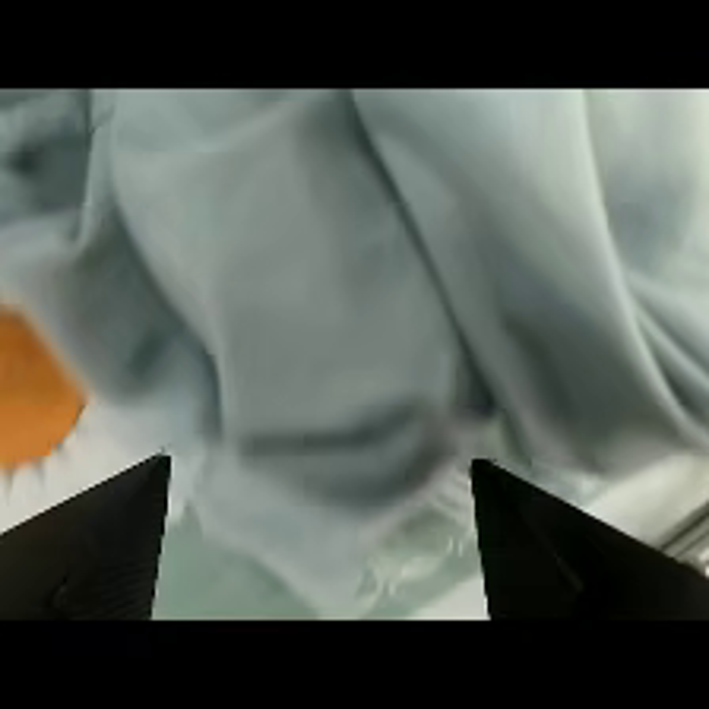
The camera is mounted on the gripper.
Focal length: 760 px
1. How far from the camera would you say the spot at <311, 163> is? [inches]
9 in
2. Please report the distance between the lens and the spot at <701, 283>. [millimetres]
356 mm
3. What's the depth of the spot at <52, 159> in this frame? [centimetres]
18 cm
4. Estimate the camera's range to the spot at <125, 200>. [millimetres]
192 mm
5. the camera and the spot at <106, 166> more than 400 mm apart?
no
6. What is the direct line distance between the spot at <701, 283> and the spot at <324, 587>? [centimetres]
23 cm
